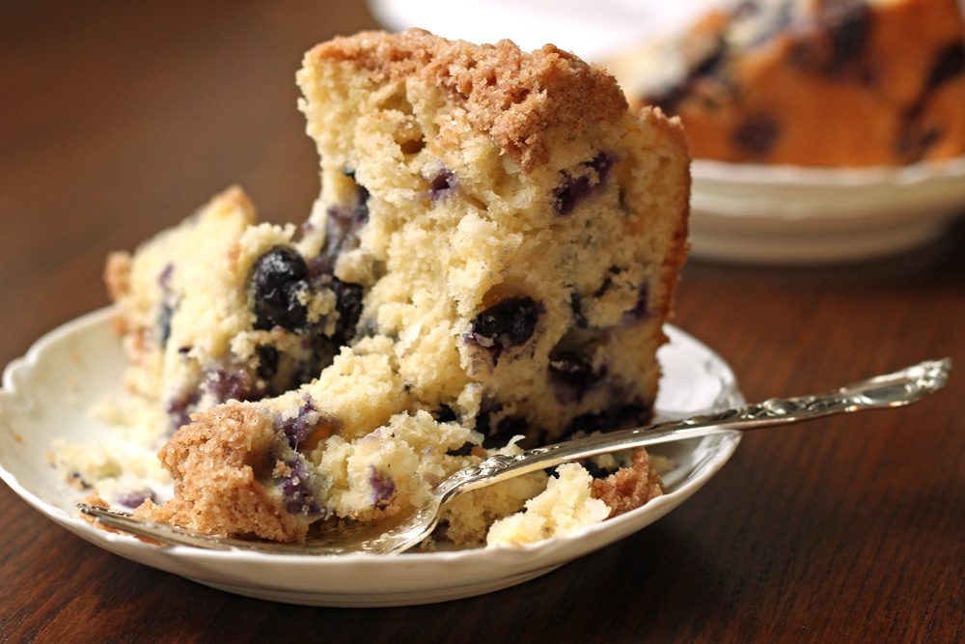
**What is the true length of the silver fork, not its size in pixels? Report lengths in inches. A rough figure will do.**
6

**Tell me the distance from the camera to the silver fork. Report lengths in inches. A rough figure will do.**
11

